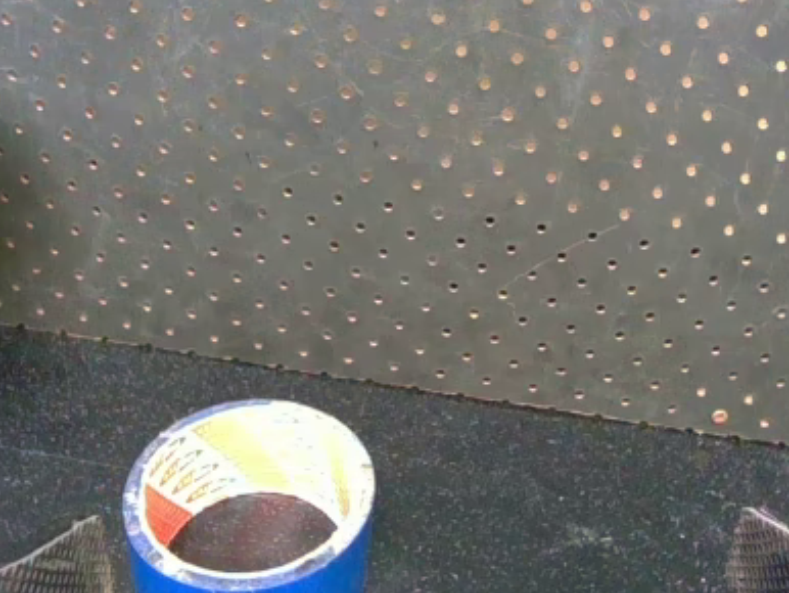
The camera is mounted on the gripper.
Q: How far is it from the fingertips to the blue tape roll at 254,532?
(A) 8.1 inches (B) 4.7 inches
A: (A) 8.1 inches
